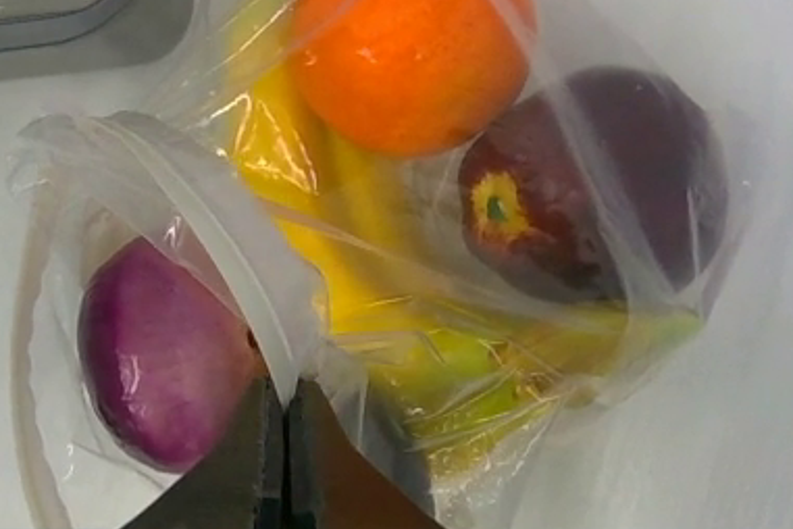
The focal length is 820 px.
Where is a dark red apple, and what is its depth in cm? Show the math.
Position in the image: (533, 223)
Opposite edges: (571, 76), (613, 301)
Size in the image = sqrt((613 - 571)^2 + (301 - 76)^2) = 229 px
Physical size: about 6.8 cm
Distance = focal length * physical size / size in the image = 820 * 6.8 / 229 = 24.3 cm
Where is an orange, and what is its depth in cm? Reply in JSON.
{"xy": [415, 21], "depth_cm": 23.0}
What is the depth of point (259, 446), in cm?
10.6
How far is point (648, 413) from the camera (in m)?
0.293
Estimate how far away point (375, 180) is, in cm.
25.6
